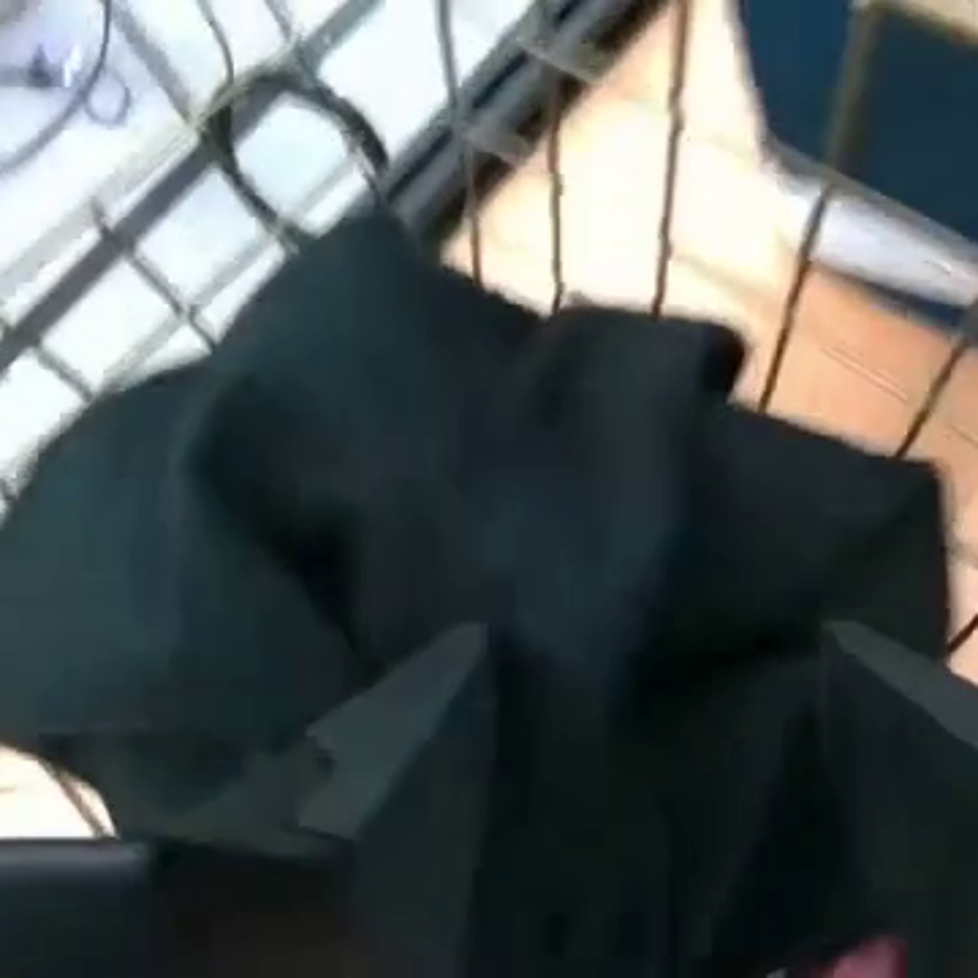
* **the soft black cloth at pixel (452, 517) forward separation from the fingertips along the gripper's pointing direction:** 0.8 inches
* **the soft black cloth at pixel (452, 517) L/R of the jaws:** left
